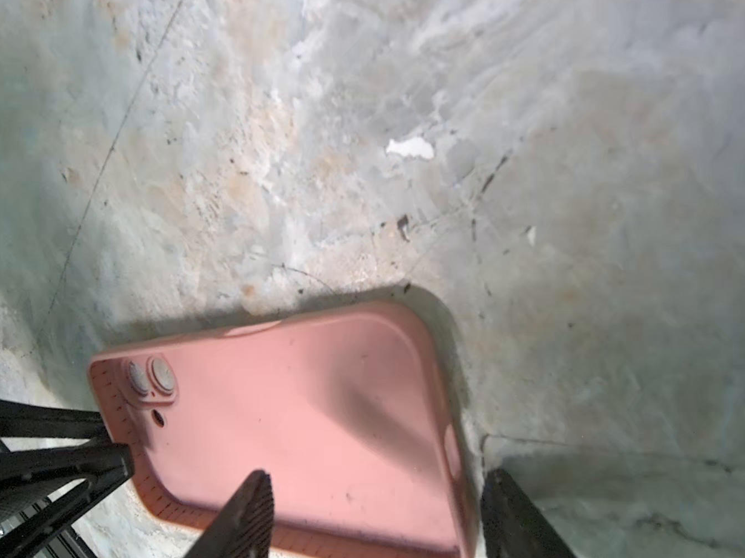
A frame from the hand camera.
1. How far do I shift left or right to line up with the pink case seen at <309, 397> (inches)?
left 0.7 inches
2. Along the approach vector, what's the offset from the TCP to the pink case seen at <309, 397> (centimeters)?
2.5 centimeters
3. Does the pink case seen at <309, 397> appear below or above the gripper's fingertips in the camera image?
above
